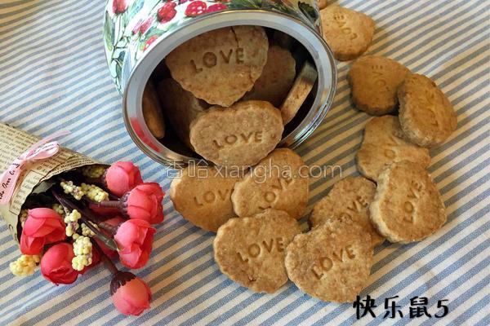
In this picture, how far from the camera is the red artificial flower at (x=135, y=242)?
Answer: 0.393 m
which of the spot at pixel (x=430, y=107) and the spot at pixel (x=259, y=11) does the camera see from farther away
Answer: the spot at pixel (x=430, y=107)
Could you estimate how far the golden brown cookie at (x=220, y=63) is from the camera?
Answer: 0.395 m
